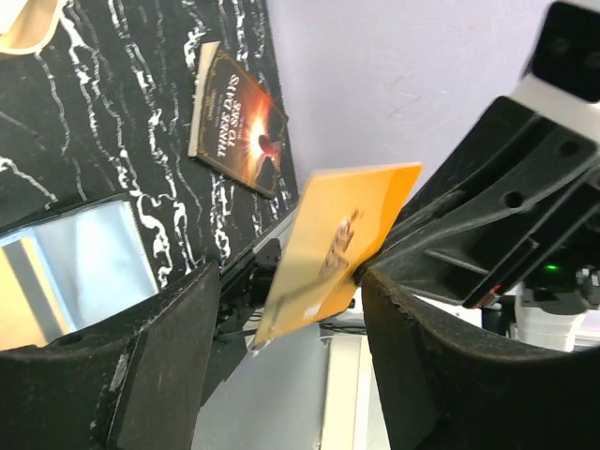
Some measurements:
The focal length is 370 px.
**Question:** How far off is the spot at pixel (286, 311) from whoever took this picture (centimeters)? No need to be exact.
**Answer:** 15 centimeters.

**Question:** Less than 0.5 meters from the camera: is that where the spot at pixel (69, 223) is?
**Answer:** Yes.

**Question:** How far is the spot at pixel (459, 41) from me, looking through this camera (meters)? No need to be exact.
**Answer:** 0.57 meters.

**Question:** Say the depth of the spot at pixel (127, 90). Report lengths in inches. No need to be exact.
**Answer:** 13 inches.

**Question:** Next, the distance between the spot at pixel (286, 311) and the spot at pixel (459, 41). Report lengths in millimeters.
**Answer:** 595 millimeters.

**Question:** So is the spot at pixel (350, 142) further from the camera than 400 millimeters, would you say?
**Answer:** Yes.

